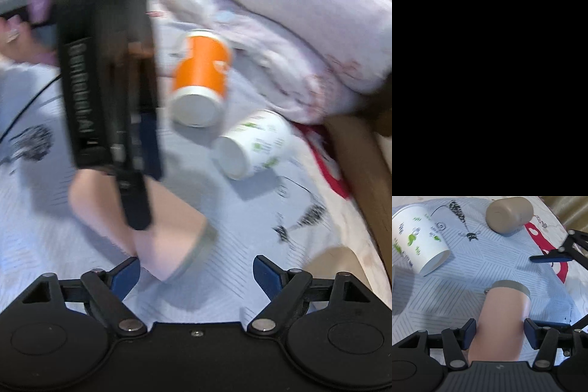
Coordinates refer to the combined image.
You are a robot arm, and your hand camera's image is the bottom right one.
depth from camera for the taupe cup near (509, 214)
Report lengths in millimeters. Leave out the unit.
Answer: 241
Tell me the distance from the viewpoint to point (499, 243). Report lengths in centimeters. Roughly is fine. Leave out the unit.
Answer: 28
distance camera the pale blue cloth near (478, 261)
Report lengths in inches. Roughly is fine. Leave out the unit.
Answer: 9
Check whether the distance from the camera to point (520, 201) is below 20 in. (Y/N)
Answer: Y
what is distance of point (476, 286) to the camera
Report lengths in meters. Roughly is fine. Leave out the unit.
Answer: 0.22
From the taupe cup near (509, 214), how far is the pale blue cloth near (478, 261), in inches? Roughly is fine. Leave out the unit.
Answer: 4
